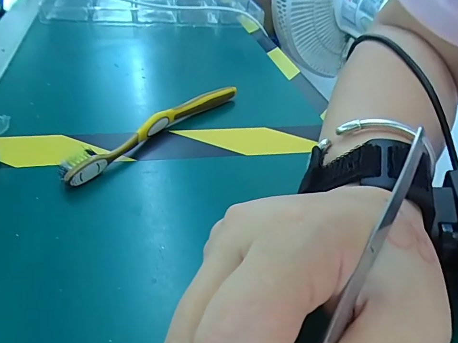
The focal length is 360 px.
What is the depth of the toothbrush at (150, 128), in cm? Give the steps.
Edge pixels: (62, 179), (236, 87)
True size across the view ≈ 14.9 cm
Size in the image = sqrt((236 - 62)^2 + (179 - 87)^2) = 197 px
Depth = focal length * true size / size in the image = 360 * 14.9 / 197 = 27.2 cm
